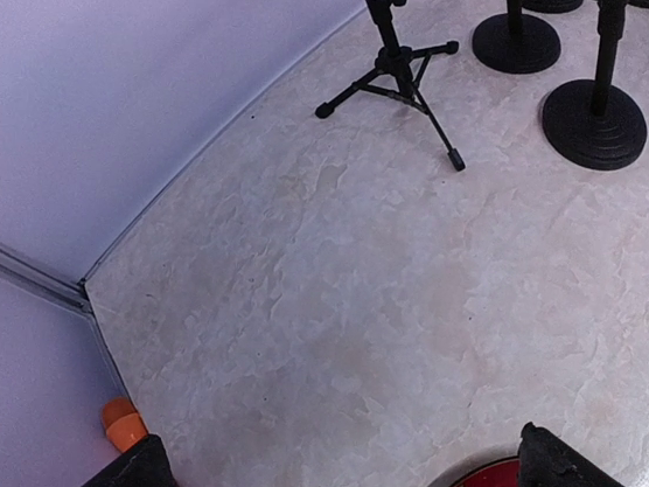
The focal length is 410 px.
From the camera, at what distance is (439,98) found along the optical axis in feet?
1.402

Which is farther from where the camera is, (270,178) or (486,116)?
(270,178)

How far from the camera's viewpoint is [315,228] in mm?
410

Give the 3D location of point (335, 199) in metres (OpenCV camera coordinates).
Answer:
(0.011, -0.045, 0.417)

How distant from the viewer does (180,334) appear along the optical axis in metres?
0.416

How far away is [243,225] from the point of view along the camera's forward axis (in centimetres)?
44.7

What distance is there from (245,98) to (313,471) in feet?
1.570

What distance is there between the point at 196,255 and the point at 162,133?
18.3 centimetres

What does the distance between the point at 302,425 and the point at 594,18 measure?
58.7 centimetres

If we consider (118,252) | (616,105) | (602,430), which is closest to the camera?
(602,430)

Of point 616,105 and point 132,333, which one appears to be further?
point 132,333

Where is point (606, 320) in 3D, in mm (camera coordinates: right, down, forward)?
(223, 60, 270)

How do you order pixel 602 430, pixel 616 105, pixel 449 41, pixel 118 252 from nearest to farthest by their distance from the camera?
pixel 602 430 < pixel 616 105 < pixel 449 41 < pixel 118 252

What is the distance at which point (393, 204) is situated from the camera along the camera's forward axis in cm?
38.8

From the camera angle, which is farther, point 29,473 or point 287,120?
point 287,120

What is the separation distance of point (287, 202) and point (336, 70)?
0.667 ft

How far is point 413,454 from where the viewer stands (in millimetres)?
284

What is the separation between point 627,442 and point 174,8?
62.1 centimetres

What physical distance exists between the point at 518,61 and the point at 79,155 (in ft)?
1.755

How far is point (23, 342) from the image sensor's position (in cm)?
37.8

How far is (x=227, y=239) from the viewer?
44.7 cm

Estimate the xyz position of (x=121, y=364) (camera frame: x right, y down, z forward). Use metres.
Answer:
(-0.239, 0.140, 0.431)

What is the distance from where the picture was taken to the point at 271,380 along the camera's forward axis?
1.170ft
